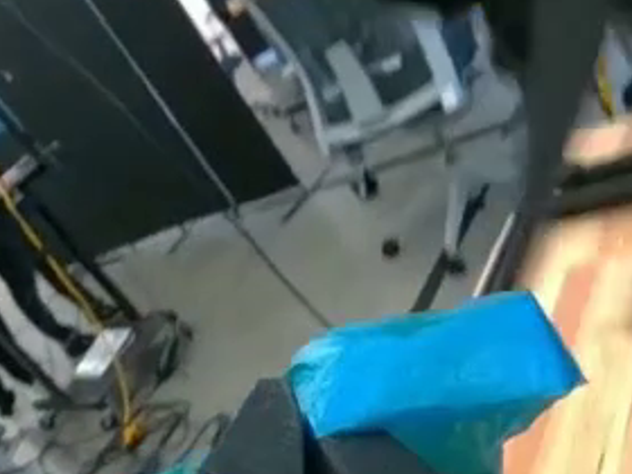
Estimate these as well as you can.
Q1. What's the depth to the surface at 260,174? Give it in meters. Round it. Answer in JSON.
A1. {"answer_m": 3.56}

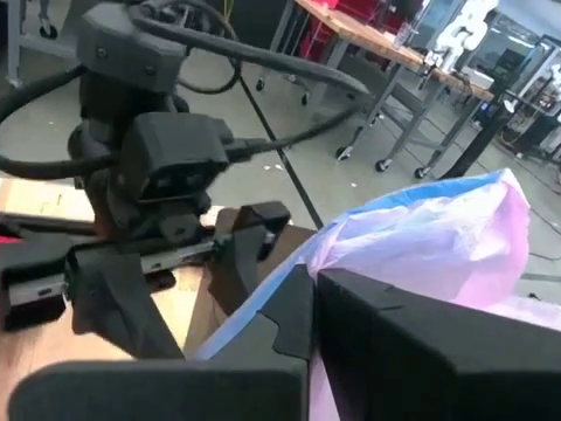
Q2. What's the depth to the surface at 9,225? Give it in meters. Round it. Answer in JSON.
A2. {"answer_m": 0.54}

